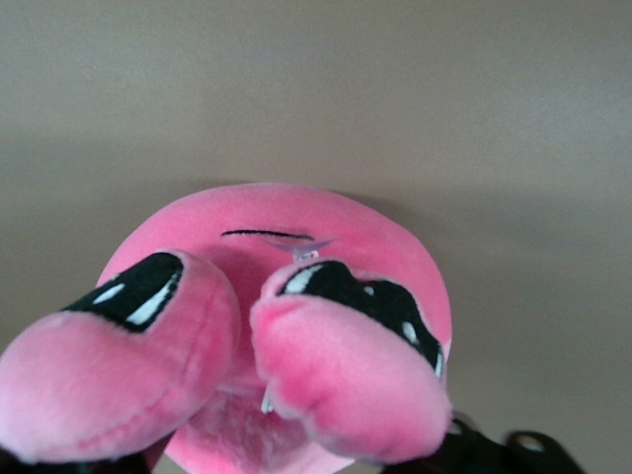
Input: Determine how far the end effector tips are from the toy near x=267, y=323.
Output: Approximately 7.2 cm.
